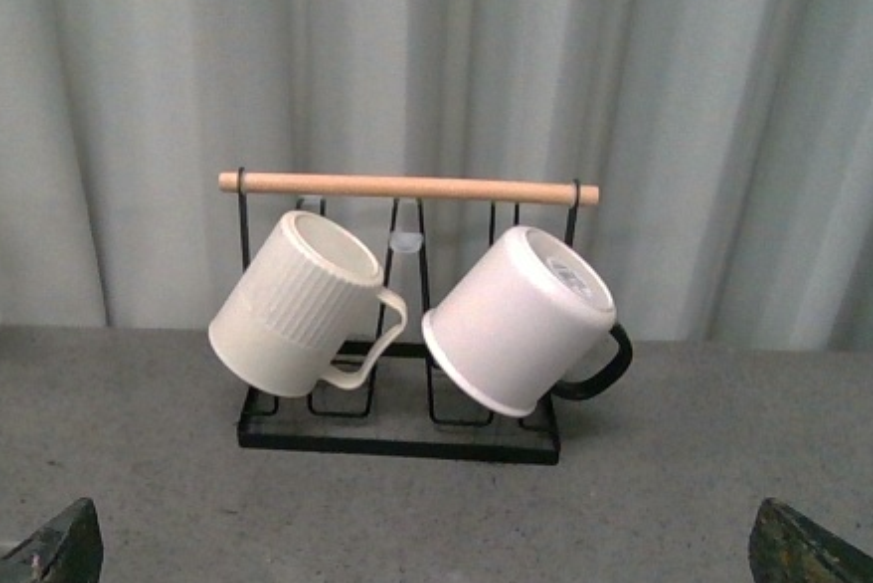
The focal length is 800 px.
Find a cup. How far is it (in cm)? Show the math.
Location: (311, 287)
Endpoints: (264, 391), (362, 243)
Span in pixels = sqrt((362 - 264)**2 + (391 - 243)**2) = 178 px
Actual span ~ 11.9 cm
Depth = focal length * actual span / span in pixels = 800 * 11.9 / 178 = 53.5 cm
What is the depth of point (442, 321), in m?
0.507
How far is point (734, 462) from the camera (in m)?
0.551
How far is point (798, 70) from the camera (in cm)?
61.0
